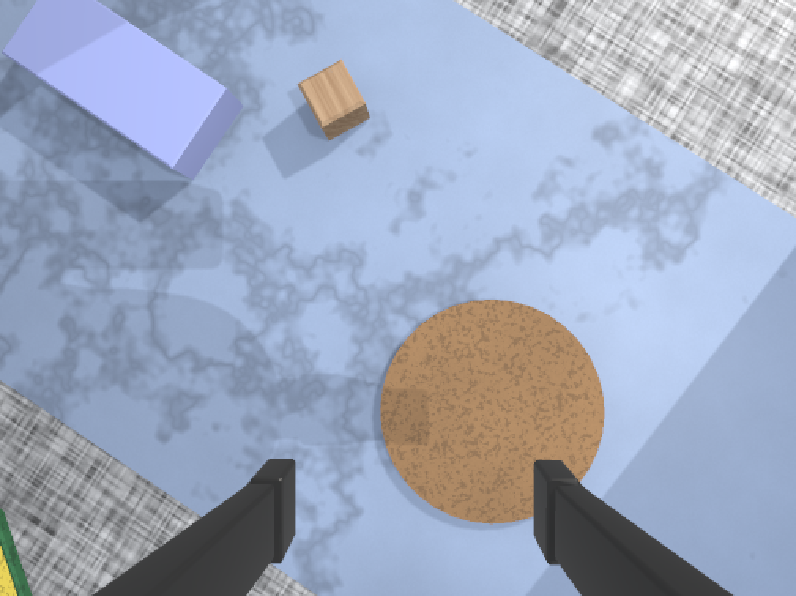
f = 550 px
What side-to-side motion aligns the claw with the block near (334, 100) (cm)? Answer: 3 cm left
Straight-line distance, gripper fingertips to the coaster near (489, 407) (cm)? Answer: about 9 cm
How far ahead, along the approach direction, is the block near (334, 100) from the gripper fingers (cm)? Answer: about 7 cm
gripper pushed 20 cm where it points... still short of the box near (123, 78)? Return a boolean. Answer: false
For this frame, decide whether the end effector is aligned with the surface at (497, 519) to within 3 cm. Return a boolean. Answer: false
For the tool to point directly at the box near (123, 78), does it move up or down in the camera picture? Answer: up
how far ahead of the gripper tips is the surface at (497, 519) along its axis
In cm, please. Answer: about 9 cm
What move do the gripper fingers need, in their own frame, to reach the surface at (513, 521) (cm)? Answer: 4 cm right; 4 cm down; 9 cm forward
